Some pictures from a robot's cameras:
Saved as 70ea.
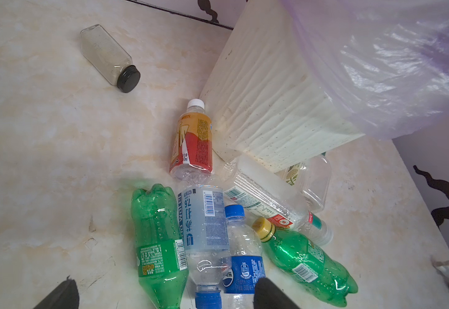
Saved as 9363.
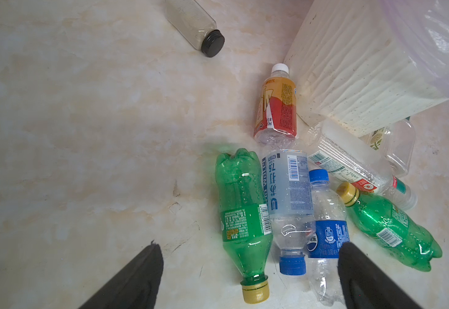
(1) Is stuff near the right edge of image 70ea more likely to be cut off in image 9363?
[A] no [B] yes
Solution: B
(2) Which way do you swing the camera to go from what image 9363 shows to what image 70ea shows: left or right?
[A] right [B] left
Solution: A
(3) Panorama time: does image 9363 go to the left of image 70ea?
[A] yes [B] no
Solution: A
